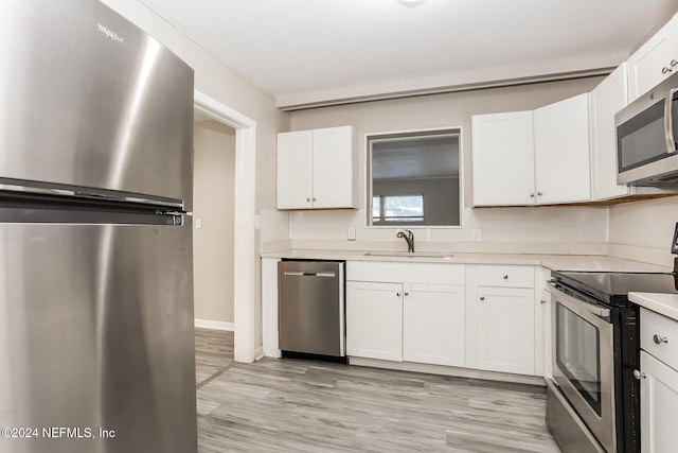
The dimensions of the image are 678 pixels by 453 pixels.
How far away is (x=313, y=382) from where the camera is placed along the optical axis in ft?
8.41

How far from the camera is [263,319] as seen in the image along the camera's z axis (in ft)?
10.1

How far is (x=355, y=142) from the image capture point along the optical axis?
341 centimetres

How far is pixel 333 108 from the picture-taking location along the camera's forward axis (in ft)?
11.8

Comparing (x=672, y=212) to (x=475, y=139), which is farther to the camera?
(x=475, y=139)

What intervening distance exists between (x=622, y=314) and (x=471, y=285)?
1.30 metres

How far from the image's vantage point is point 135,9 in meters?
1.89

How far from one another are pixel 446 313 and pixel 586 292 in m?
1.19

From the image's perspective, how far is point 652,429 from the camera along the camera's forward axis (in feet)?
3.86

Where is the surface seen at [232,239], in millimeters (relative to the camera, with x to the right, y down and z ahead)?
(-1207, 144, 3904)

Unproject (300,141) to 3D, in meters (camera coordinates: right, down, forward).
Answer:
(-0.38, -0.83, 3.38)

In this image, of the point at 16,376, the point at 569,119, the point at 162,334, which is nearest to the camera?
the point at 16,376

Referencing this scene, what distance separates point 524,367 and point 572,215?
1336 mm

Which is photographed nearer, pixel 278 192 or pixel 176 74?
pixel 176 74

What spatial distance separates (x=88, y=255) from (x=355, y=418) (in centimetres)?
178

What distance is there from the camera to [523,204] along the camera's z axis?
2.79 metres

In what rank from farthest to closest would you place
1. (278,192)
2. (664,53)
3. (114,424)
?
(278,192)
(664,53)
(114,424)

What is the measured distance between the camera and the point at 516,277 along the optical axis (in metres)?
2.50

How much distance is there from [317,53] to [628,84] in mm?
1982

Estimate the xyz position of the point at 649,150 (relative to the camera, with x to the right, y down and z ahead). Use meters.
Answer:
(1.45, -0.36, 1.61)

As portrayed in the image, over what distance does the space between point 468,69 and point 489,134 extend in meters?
0.57

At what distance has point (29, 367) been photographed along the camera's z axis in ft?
2.44

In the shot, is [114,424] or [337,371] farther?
[337,371]
